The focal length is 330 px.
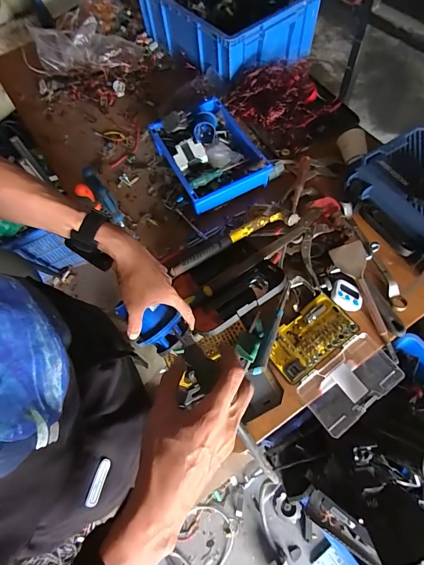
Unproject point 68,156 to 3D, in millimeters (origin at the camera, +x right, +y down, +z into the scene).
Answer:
(-449, -393, 1018)

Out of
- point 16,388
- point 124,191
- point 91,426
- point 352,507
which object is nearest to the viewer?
point 16,388

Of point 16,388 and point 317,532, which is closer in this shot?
point 16,388

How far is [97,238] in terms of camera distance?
41.9 cm

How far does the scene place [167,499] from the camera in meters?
0.274

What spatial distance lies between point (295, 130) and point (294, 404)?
69.3 centimetres

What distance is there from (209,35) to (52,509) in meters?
1.089

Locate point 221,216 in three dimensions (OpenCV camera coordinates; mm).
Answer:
(25, -170, 843)

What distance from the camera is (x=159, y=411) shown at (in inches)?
12.30

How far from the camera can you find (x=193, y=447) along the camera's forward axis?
285 millimetres

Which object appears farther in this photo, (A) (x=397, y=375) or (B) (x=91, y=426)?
(A) (x=397, y=375)

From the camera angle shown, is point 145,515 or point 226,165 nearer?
point 145,515

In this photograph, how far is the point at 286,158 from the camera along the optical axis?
0.885 meters

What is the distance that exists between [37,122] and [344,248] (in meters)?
1.065

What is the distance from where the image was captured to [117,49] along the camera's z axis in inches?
42.39

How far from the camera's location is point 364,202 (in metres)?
0.751

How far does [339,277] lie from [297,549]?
1.031 metres

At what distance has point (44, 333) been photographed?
0.311m

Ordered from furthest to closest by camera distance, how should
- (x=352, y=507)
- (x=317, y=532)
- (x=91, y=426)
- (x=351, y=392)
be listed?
(x=317, y=532), (x=352, y=507), (x=351, y=392), (x=91, y=426)

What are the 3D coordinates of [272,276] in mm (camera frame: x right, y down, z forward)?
(132, -13, 701)

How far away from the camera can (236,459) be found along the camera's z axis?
123.8 centimetres

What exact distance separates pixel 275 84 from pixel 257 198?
330 mm

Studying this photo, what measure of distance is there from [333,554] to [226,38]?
1644 millimetres
